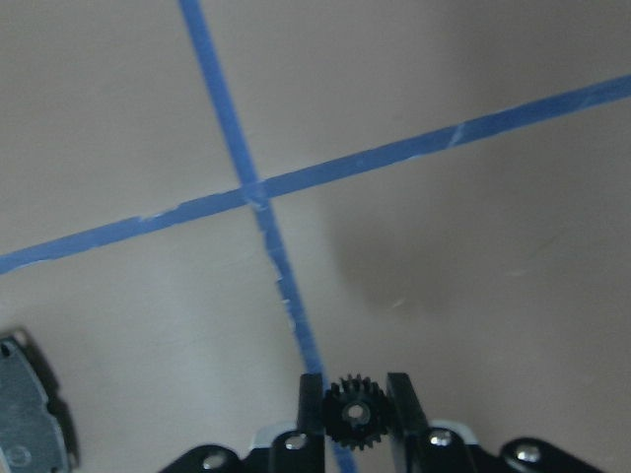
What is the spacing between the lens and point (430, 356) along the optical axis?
0.233 metres

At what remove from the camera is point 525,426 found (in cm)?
23.4

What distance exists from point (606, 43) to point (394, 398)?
0.183m

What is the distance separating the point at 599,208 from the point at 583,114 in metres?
0.044

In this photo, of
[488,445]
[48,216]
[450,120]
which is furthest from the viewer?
[48,216]

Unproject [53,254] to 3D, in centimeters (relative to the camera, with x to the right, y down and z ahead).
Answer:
(-14.0, 0.9, 24.2)

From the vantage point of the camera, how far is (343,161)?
221 millimetres

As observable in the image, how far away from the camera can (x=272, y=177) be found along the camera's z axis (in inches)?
8.88

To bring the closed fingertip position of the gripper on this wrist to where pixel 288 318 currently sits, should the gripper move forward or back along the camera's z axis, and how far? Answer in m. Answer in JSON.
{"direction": "forward", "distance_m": 0.076}

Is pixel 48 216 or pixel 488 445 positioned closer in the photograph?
pixel 488 445

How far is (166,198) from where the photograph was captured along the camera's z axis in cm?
23.2

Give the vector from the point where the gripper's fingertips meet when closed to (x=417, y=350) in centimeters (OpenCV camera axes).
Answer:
(3.8, 0.0, 7.2)

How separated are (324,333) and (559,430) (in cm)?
12.9

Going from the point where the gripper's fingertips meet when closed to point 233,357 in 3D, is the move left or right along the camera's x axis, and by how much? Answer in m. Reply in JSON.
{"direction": "left", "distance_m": 0.057}

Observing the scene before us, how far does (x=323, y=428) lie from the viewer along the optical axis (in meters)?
0.130

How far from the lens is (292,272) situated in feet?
0.761

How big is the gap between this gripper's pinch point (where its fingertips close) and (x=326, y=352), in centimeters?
7.7

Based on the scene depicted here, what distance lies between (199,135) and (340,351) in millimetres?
130

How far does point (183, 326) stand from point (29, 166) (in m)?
0.115

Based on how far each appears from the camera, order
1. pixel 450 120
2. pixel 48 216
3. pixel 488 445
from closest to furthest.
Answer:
pixel 488 445 → pixel 450 120 → pixel 48 216

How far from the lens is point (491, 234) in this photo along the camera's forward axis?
0.220 m

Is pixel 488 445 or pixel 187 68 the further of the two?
pixel 187 68

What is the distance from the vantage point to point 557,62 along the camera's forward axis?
20.6 cm

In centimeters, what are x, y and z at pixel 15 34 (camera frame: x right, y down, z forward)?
(-15.1, -10.1, 22.6)

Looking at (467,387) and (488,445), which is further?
(467,387)

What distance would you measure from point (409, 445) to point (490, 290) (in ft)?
0.431

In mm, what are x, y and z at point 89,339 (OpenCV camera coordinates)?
(-124, 55, 248)
